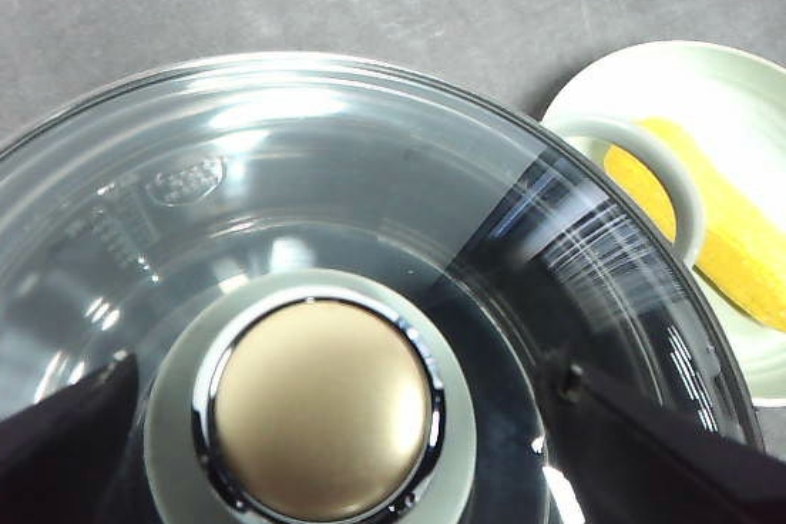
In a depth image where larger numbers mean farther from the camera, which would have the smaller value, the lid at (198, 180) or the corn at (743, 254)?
the lid
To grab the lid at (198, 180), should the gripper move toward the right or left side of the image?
left
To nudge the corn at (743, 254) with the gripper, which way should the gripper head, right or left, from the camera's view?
right
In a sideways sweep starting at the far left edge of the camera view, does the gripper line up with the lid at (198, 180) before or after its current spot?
before
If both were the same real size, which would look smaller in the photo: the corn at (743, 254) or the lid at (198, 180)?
the corn
